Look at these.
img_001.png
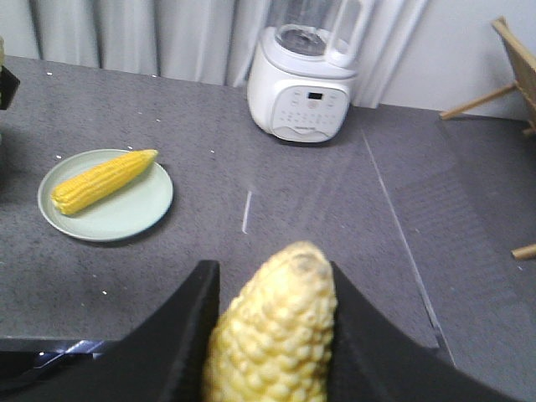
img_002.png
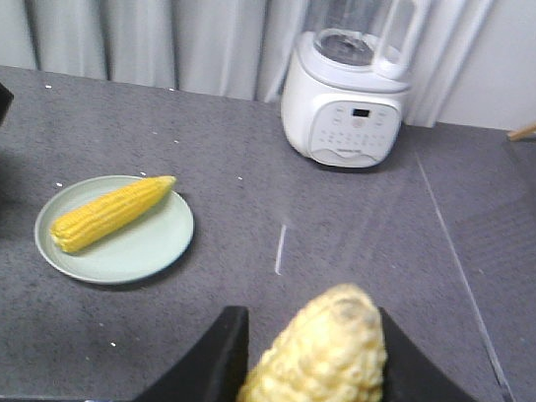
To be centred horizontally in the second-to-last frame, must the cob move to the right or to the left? right
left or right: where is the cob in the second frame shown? left
